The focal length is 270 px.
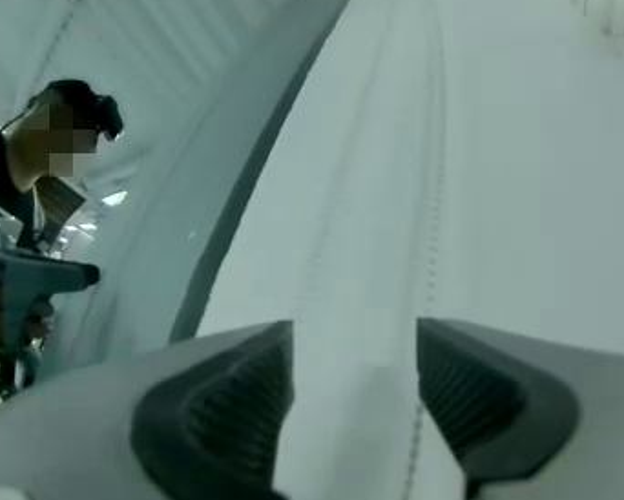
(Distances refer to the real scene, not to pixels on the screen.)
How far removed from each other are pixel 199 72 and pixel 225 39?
405 mm

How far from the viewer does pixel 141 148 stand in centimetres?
275.6

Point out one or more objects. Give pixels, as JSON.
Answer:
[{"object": "thin cord", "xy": [433, 260]}]

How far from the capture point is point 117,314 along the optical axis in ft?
0.884

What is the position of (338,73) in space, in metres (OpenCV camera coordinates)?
(0.028, -0.207, 0.279)

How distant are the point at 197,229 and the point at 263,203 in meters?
0.082

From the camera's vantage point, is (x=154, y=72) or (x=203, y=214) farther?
(x=154, y=72)

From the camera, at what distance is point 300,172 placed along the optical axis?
0.230m

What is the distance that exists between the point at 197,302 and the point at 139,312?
0.082 metres

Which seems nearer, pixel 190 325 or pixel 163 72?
pixel 190 325

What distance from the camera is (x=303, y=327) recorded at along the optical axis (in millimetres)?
168

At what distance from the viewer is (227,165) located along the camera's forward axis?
0.972ft

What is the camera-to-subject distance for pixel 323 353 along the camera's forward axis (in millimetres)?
156

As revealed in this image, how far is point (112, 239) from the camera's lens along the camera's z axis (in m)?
0.368

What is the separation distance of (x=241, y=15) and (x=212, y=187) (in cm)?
168.1

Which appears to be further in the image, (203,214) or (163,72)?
(163,72)

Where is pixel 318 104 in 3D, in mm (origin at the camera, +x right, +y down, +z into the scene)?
(4, -153, 263)

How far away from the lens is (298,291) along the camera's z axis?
18.2cm
